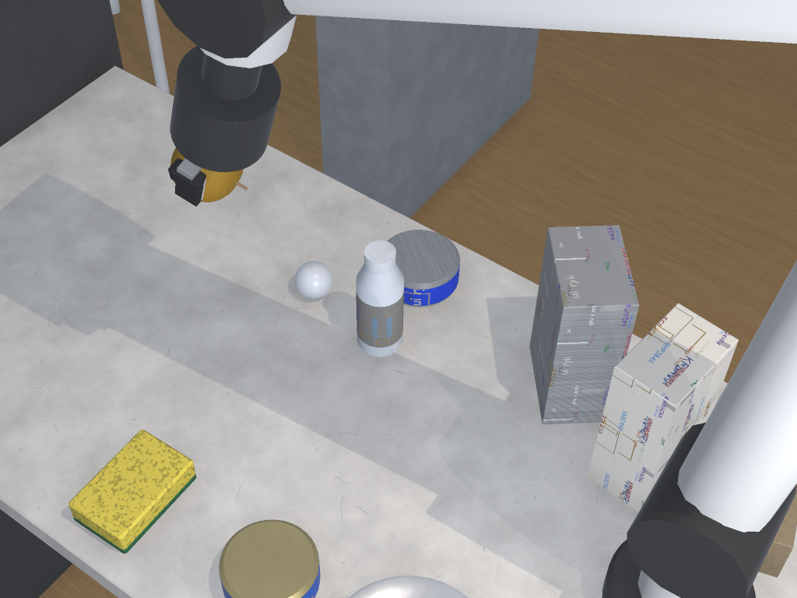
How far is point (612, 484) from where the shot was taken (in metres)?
1.08

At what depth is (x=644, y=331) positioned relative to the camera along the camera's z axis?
91.23 inches

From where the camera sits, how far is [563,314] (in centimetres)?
101.9

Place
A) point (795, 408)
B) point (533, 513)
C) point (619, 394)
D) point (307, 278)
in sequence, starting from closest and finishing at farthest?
point (795, 408), point (619, 394), point (533, 513), point (307, 278)

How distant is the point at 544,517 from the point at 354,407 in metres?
0.21

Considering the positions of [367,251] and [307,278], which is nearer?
[367,251]

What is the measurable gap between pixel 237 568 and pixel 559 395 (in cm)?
33.5

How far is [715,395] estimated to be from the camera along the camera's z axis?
1.05 m

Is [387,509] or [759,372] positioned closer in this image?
[759,372]

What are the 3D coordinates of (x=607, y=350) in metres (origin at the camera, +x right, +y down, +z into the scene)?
(0.187, 0.046, 1.061)

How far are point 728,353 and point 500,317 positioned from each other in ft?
0.95

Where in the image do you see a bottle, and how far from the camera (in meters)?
(380, 300), 1.131 meters

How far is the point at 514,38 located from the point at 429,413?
1553mm

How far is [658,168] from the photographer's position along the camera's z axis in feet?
8.61

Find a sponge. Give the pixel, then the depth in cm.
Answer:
[132,490], 105.7 cm

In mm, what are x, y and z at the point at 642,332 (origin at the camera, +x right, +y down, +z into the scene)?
(476, 66, 2315)

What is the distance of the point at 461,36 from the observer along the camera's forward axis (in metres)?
2.32

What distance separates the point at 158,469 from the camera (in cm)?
107.1

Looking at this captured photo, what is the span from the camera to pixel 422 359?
1194mm
